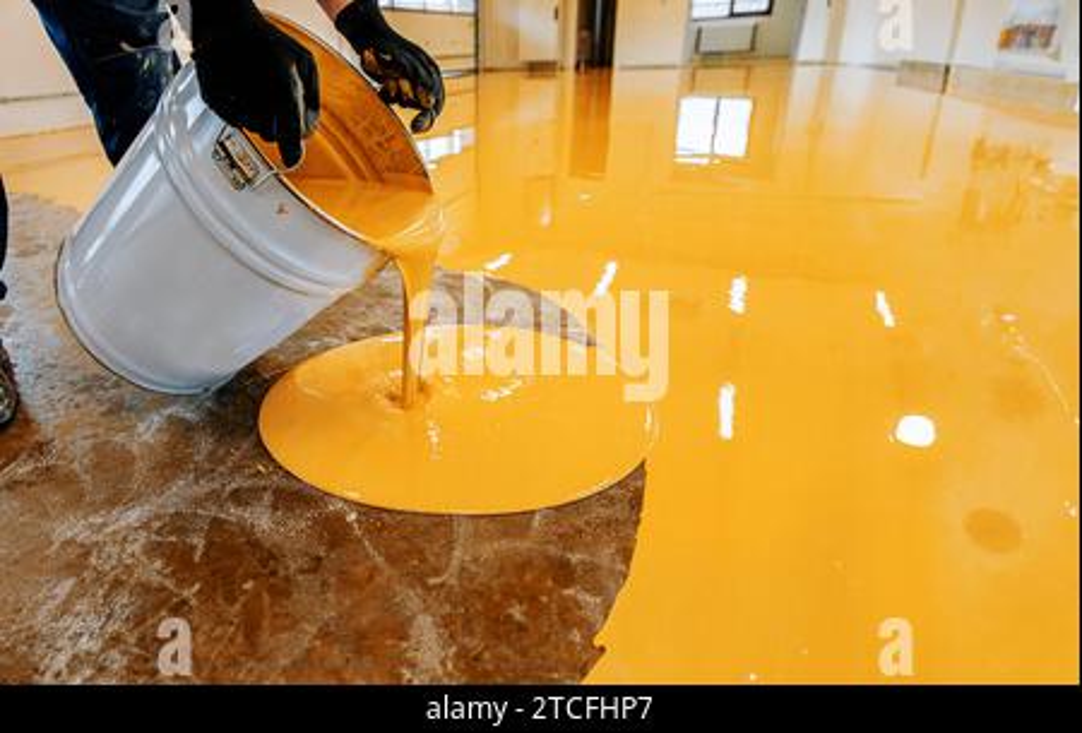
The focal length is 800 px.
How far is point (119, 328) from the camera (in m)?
0.84
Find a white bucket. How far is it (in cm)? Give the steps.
Position in the image: (198, 253)
Endpoints: (78, 335), (395, 118)
Apparent size = √((395 - 78)² + (335 - 118)²) = 384 px
Actual size ≈ 38.4 cm
Depth = focal length · actual size / apparent size = 800 · 38.4 / 384 = 80.0 cm
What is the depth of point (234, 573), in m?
0.71
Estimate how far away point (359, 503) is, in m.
0.79
